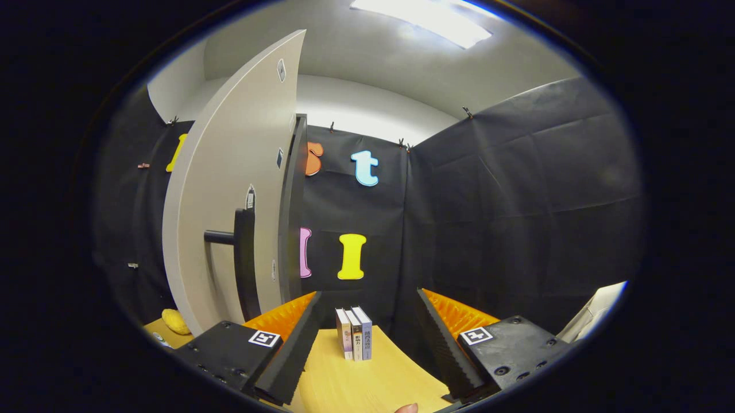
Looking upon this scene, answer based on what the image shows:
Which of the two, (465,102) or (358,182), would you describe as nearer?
(358,182)

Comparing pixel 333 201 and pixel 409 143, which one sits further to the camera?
pixel 409 143

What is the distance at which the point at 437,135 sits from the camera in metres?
0.965

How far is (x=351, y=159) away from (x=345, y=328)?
99.1 centimetres

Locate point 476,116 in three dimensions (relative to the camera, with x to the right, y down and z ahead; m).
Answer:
(0.554, -0.551, 0.704)

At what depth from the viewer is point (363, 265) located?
1006mm

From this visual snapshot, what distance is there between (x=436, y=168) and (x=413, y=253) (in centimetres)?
55.8

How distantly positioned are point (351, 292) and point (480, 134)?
117.0 cm

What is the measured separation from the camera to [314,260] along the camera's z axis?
917mm

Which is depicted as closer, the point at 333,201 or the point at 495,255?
the point at 495,255

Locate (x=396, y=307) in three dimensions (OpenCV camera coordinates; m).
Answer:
(0.178, 0.693, 1.012)

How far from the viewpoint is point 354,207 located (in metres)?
1.039

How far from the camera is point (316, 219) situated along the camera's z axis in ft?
3.112

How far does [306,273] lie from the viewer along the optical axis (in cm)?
88.2

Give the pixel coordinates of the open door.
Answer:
[230, 172]

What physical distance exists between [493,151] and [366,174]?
0.729 meters

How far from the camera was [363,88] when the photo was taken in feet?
4.360

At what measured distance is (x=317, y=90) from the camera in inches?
45.42
